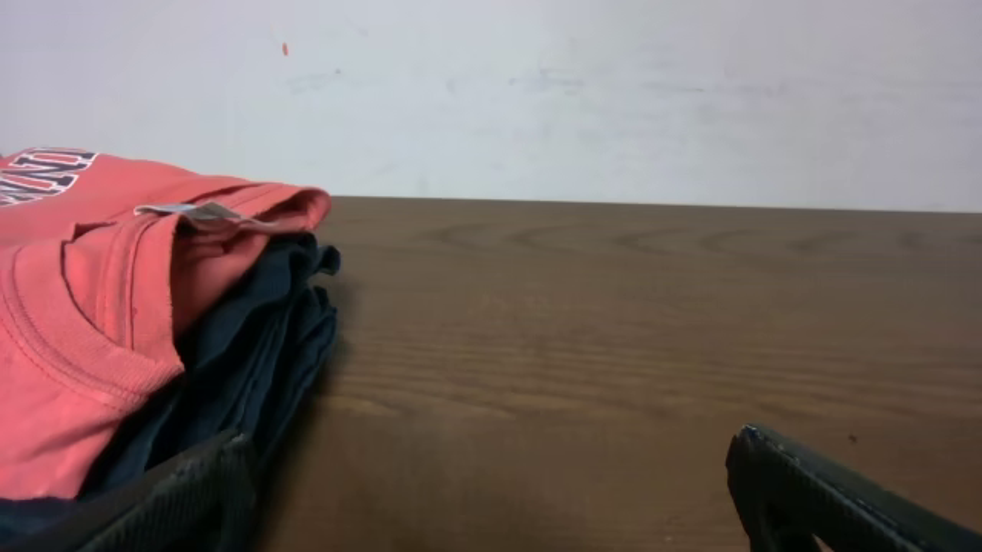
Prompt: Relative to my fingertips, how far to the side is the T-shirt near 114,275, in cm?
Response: Left: 14.9 cm.

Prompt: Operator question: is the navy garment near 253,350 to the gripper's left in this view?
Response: Yes.

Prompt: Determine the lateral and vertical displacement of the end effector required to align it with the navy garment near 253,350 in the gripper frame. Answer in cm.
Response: Left: 12.0 cm / down: 6.9 cm.

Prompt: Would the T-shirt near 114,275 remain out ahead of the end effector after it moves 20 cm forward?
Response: No.

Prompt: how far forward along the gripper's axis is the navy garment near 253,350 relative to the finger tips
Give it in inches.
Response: 5.3 in.

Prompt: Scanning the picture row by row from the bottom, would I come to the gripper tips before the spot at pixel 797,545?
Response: No.

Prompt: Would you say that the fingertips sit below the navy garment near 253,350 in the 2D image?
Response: Yes.

